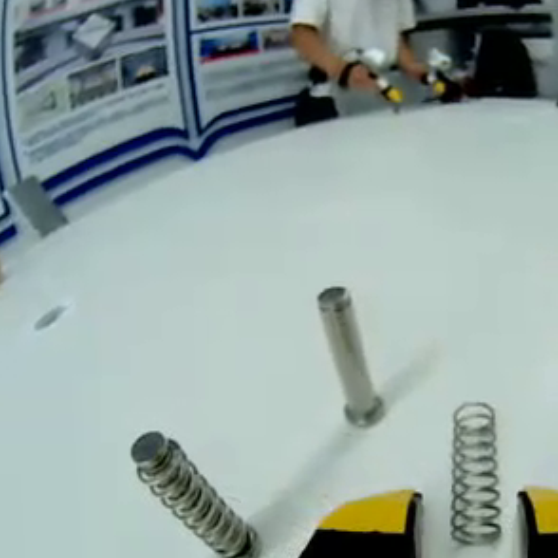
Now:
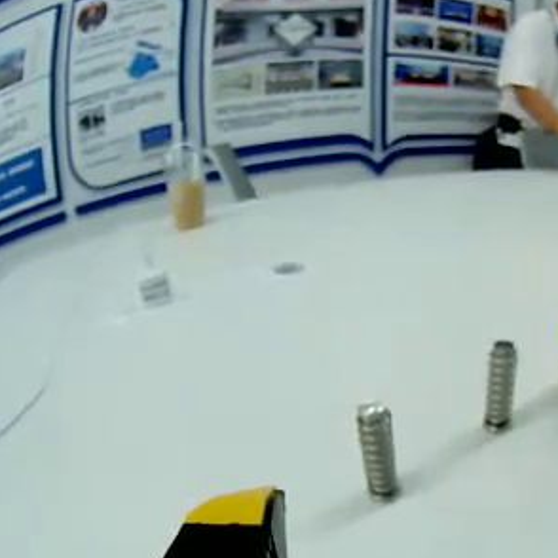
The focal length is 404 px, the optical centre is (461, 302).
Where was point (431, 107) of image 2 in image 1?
[243, 77]
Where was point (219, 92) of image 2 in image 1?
[26, 121]
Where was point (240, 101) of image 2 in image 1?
[47, 125]
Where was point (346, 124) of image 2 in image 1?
[157, 118]
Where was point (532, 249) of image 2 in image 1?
[327, 205]
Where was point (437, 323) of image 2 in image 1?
[178, 359]
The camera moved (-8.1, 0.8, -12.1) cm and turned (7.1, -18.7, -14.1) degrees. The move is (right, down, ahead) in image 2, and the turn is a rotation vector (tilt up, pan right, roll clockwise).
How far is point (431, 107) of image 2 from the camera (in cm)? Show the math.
Match in image 1: (243, 77)
Lens distortion: too large to triangulate
Estimated depth ≈ 228.4 cm
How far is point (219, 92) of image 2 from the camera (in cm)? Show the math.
Match in image 1: (26, 121)
Lens distortion: too large to triangulate
Estimated depth ≈ 154.7 cm
